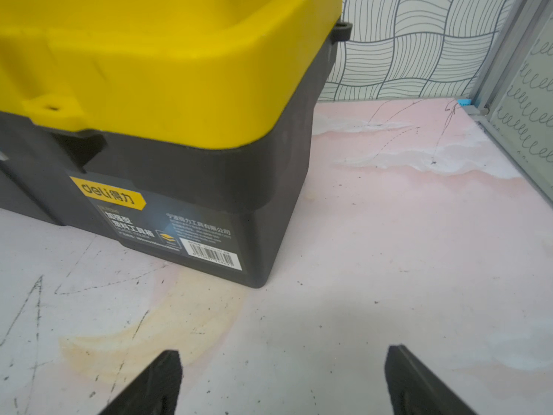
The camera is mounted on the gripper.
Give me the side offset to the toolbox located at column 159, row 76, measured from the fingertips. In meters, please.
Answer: 0.03 meters to the left
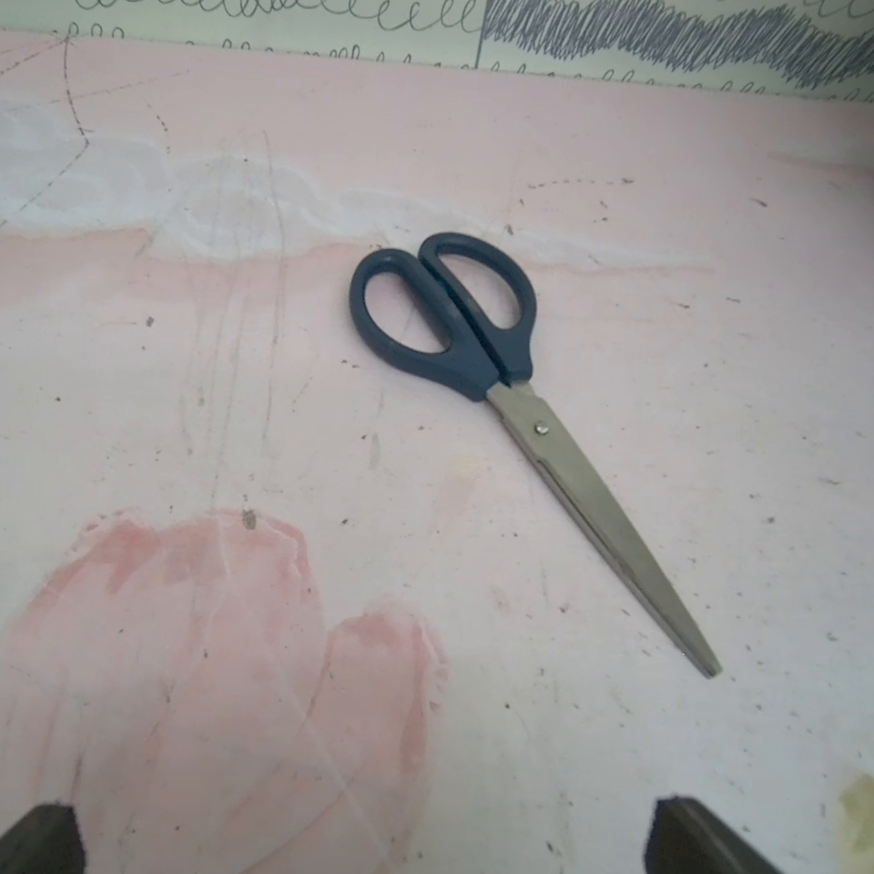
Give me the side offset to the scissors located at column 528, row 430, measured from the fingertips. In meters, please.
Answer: 0.05 meters to the right
